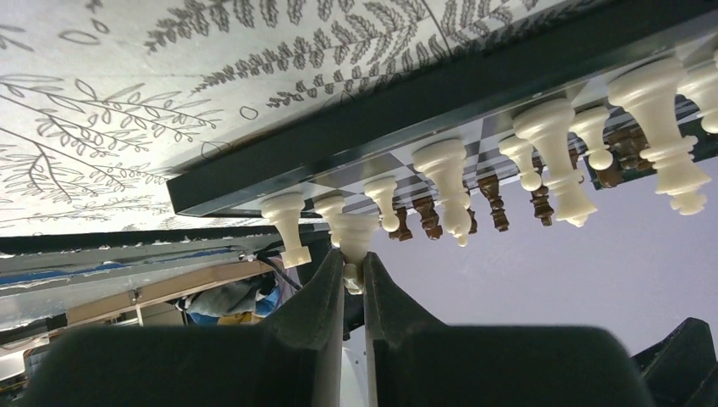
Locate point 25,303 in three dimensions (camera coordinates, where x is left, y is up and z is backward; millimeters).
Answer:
(317, -90, -341)

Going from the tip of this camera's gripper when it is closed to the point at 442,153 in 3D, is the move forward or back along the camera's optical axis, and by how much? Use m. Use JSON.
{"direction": "back", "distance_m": 0.021}

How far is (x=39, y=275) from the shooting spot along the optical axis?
0.235 meters

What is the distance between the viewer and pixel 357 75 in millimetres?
99

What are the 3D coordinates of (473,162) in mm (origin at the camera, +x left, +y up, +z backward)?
(-62, 25, -200)

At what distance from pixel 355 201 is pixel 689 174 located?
152mm

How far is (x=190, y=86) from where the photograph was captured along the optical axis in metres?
0.081

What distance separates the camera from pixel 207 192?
0.413 ft

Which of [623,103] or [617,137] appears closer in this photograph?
[623,103]

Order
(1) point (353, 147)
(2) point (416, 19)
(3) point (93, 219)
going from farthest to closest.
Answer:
1. (3) point (93, 219)
2. (1) point (353, 147)
3. (2) point (416, 19)

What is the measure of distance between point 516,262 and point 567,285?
0.104m

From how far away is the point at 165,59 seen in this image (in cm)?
7.0

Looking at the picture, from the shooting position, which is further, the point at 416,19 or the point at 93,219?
the point at 93,219

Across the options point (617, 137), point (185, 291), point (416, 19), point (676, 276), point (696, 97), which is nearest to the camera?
point (416, 19)

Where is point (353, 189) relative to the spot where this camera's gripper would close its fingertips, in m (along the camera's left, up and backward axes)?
(0.001, 0.028, -0.028)

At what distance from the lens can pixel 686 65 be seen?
0.120 metres

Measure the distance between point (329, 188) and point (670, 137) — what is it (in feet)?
0.385

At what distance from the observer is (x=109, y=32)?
0.059 meters

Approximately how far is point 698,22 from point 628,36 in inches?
0.62

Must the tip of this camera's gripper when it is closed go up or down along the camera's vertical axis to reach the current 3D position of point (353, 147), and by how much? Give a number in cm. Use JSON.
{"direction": "up", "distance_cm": 3.7}

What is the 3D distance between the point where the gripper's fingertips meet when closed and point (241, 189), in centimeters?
5.2

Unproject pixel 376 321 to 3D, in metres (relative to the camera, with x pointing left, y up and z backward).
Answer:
(-0.003, -0.024, -0.076)

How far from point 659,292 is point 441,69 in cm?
79.7

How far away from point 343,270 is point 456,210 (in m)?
0.046

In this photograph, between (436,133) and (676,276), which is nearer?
(436,133)

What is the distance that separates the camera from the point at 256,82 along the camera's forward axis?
8.8cm

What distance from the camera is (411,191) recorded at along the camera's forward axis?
25.2cm
